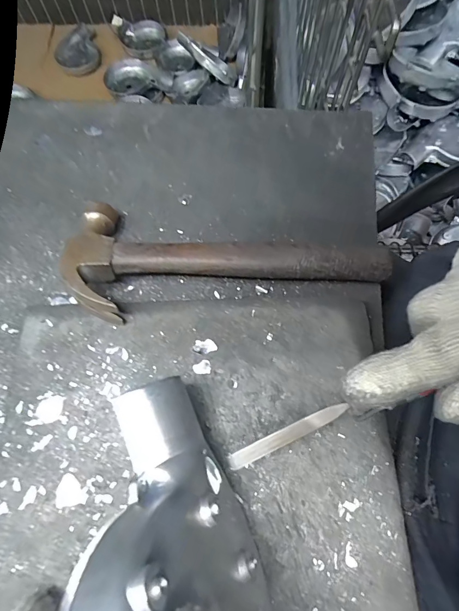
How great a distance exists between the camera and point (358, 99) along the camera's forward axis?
2.813ft

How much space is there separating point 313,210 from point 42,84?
1.265 metres

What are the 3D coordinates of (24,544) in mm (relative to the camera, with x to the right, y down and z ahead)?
(-145, 169, 248)

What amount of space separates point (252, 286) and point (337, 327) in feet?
0.295

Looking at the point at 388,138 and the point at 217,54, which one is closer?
the point at 388,138

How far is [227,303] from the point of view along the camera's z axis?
0.306 meters

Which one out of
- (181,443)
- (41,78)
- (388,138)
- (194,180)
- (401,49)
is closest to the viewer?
(181,443)

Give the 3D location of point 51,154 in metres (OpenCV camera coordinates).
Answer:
(-0.201, -0.171, 0.397)

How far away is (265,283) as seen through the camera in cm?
34.1

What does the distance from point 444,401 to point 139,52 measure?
4.768ft

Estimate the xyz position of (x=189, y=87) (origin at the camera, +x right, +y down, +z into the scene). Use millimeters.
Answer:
(-132, -719, 1158)

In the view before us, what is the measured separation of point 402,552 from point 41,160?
49.4cm

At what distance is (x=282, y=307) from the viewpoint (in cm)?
30.3

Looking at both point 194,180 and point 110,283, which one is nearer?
point 110,283

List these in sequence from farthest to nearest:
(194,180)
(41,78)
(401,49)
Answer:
1. (41,78)
2. (401,49)
3. (194,180)

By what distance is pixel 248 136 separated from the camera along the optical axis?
15.71 inches

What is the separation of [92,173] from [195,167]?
11.5 centimetres

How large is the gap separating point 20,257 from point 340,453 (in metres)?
0.349

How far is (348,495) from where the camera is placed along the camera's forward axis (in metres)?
0.251

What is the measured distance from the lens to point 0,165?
398 mm

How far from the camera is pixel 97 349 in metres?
0.293

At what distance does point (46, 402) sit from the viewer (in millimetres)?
281
